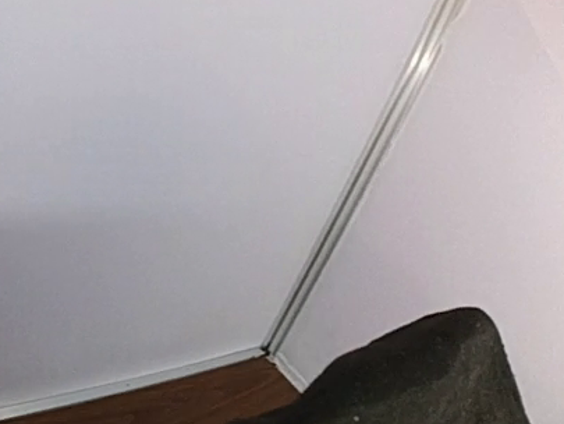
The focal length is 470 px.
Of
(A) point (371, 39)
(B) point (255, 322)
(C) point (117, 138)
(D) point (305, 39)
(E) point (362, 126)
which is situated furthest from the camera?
(B) point (255, 322)

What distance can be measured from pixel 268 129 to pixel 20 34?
0.378 meters

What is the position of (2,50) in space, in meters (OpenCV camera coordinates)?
(-0.259, -0.159, 0.372)

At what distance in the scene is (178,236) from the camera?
66.2 cm

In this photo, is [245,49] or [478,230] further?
[478,230]

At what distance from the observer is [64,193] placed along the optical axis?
19.61 inches

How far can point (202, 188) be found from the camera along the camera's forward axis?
2.127ft

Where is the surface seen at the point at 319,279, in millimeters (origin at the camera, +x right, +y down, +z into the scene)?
(77, 138, 951)

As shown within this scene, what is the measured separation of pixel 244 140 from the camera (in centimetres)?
65.6

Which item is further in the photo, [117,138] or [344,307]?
[344,307]

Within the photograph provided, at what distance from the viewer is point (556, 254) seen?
653 millimetres

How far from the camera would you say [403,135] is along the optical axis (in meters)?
0.845

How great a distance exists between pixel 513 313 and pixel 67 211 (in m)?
0.677

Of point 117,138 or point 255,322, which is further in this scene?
point 255,322

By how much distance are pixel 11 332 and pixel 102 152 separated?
267 mm

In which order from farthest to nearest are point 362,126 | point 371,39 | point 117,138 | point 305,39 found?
point 362,126, point 371,39, point 305,39, point 117,138

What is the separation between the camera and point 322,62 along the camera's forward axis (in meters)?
0.680

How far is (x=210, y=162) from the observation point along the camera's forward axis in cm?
63.3

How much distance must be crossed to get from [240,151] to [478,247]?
16.59 inches

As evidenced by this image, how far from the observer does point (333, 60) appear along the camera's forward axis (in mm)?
692

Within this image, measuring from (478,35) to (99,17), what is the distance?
63.1 centimetres

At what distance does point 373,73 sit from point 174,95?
0.382m

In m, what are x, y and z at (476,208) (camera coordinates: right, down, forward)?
(0.329, -0.011, 0.746)
